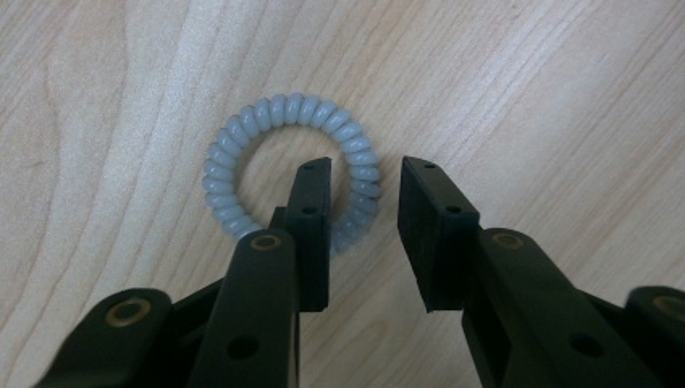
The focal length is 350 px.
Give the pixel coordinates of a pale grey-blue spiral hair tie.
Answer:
(275, 110)

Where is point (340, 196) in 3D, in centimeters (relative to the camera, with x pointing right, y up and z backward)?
(-0.1, -0.1, -11.2)

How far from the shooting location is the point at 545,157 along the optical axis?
0.365 feet

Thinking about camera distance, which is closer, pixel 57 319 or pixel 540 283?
pixel 540 283

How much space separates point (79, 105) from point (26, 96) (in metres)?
0.016

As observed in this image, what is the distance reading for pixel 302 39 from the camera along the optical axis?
105 millimetres

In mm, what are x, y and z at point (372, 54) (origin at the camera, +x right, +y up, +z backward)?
(9, 42, -106)

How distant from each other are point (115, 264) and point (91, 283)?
1.1cm

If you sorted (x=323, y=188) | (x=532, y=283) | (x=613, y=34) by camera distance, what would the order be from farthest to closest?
(x=613, y=34) > (x=323, y=188) > (x=532, y=283)

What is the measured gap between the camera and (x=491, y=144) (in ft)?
0.362

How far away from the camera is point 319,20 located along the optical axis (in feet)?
0.341

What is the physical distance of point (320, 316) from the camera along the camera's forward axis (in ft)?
0.392

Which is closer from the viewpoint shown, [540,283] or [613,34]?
[540,283]

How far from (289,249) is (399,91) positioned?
0.063 meters

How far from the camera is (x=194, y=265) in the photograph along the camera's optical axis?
0.116 metres

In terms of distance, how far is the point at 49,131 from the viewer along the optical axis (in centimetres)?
10.9

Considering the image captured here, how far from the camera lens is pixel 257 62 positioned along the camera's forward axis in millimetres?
106

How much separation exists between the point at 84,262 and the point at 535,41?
0.525 ft
